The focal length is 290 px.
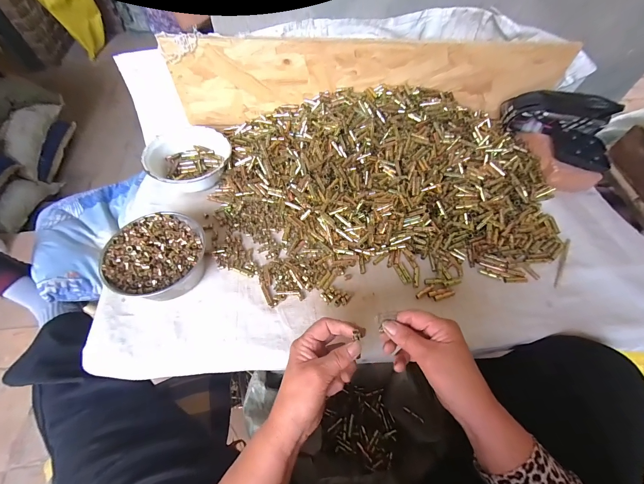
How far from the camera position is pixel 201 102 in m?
0.676

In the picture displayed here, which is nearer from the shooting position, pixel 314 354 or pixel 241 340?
pixel 314 354

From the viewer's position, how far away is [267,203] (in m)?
0.605

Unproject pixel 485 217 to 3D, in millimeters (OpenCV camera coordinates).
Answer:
(319, -48, 561)

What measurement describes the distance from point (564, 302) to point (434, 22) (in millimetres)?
583

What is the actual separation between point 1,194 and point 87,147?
0.558 meters

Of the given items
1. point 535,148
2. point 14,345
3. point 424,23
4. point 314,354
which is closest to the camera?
point 314,354

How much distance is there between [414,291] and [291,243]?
241 millimetres

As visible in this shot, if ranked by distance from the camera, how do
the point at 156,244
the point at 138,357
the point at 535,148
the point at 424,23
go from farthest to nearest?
1. the point at 535,148
2. the point at 424,23
3. the point at 156,244
4. the point at 138,357

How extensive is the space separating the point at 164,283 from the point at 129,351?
0.112 m

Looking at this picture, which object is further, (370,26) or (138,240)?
(370,26)

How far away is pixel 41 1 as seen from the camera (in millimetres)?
1839

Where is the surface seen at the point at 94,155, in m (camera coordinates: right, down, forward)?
(-1.278, -0.485, 1.614)

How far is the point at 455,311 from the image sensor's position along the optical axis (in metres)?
0.488

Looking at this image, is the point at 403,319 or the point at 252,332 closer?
the point at 403,319

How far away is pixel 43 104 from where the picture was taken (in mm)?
1447

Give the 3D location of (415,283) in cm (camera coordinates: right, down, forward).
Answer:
(16.6, 7.4, 51.0)

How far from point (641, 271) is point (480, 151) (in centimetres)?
35.8

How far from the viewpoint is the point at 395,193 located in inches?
23.37

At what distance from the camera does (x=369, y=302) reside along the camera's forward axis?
495 mm

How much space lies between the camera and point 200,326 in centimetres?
46.7

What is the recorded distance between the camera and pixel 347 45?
0.592m

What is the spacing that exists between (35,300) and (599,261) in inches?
44.35
